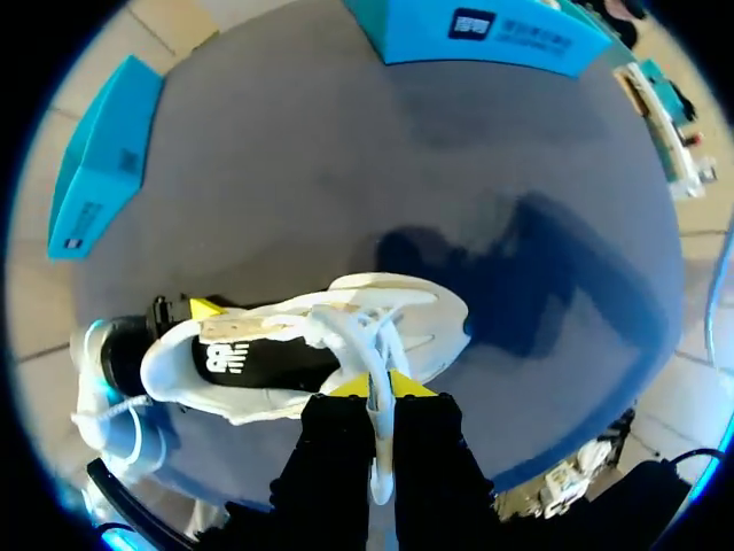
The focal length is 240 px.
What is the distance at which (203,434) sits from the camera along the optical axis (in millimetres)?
239

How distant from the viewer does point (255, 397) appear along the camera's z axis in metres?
0.180

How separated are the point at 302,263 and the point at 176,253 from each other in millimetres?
187

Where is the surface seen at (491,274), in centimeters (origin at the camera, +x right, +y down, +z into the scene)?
(10.9, -0.7, 22.6)

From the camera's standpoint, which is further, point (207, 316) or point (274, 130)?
point (274, 130)

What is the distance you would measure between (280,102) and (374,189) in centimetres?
17.2

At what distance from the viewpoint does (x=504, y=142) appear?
0.712 ft

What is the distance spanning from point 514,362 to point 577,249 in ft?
0.522

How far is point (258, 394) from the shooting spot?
0.605ft

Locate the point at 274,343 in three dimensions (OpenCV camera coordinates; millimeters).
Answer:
(-94, 53, 191)

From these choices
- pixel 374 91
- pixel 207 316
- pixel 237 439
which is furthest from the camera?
pixel 237 439

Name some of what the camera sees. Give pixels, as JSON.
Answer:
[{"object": "white strip", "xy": [379, 459]}]

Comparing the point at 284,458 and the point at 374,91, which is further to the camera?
the point at 284,458

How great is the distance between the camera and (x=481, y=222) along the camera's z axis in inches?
8.76

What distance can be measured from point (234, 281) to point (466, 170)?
0.271 metres

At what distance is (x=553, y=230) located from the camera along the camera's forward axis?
22.3cm

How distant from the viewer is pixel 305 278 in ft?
0.739

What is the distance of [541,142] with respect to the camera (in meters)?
0.216
